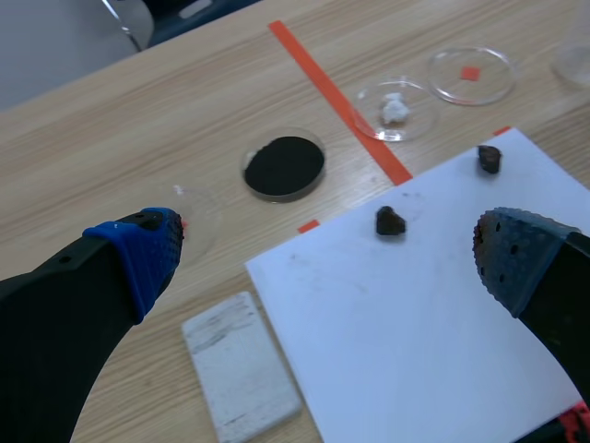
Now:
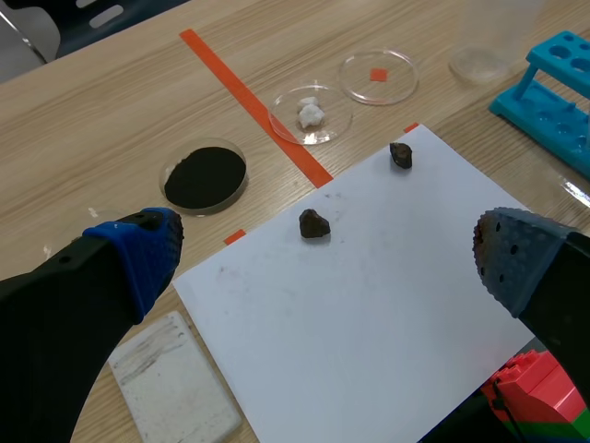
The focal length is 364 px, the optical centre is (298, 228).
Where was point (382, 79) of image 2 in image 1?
[473, 78]
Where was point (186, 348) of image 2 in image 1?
[254, 328]
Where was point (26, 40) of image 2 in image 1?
[125, 28]
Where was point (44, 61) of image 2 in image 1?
[139, 48]
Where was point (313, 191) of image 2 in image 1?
[392, 188]
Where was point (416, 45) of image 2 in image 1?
[515, 43]
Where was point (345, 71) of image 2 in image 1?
[434, 68]
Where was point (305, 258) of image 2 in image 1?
[378, 255]
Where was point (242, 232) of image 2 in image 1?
[316, 222]
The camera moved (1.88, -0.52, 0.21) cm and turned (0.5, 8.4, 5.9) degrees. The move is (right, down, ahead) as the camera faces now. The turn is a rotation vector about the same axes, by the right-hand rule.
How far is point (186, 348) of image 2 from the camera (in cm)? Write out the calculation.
Same point in image 1: (254, 328)
Lens distortion: small
With the camera's turn undone = (254, 328) rotated by (-0.5, -8.4, -5.9) degrees = (210, 341)
Disparity in x = 210 - 186 = 24 px
Pixels from centre = 210 - 298 = -88 px
Depth = (focal length × move right - pixels from centre × move ahead) / disparity = (364 × 1.88 - (-88) × 0.21) / 24 = (684.32 - (-18.48)) / 24 = 702.8 / 24 = 29.3 cm
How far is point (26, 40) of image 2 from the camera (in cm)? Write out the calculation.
Same point in image 1: (125, 28)
Lens distortion: small
With the camera's turn undone = (125, 28) rotated by (-0.5, -8.4, -5.9) degrees = (33, 37)
Disparity in x = 33 - 26 = 7 px, too small to triangulate
Estimated depth ≈ 88.0 cm
